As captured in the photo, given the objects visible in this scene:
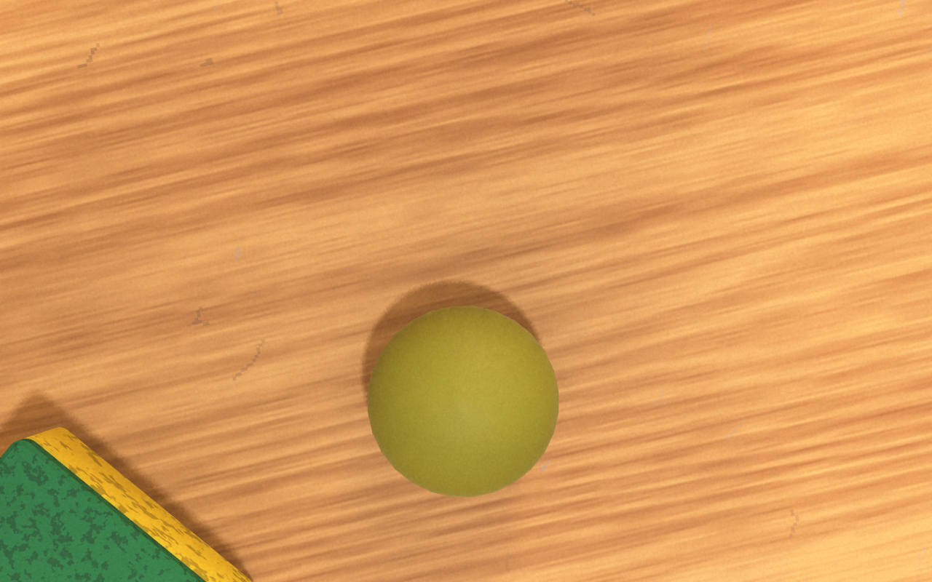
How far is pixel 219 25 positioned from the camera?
0.389 metres

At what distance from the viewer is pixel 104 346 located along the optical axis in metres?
0.390

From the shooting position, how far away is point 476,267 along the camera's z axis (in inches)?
15.33

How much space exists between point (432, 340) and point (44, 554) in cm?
8.8

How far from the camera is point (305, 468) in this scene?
0.390 meters

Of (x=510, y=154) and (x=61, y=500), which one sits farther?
(x=510, y=154)

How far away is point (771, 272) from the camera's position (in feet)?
1.278

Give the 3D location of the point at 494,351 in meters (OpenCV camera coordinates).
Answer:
(0.006, 0.012, 0.354)

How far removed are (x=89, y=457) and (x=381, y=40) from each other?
0.110m

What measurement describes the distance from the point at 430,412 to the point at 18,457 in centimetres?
8.3

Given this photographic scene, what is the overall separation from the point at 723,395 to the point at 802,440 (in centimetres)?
2.0

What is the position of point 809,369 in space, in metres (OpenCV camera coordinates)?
(0.075, 0.017, 0.390)

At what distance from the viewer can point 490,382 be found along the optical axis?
0.351m

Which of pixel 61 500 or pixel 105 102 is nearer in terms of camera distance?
pixel 61 500

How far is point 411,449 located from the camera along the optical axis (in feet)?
1.164

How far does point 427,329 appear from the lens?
359mm

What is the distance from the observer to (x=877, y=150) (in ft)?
1.278

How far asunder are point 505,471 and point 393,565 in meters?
0.046

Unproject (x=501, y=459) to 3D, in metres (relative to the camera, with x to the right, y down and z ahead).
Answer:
(0.007, 0.034, 0.355)

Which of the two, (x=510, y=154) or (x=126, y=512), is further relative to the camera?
(x=510, y=154)

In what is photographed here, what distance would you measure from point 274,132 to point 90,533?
96 mm
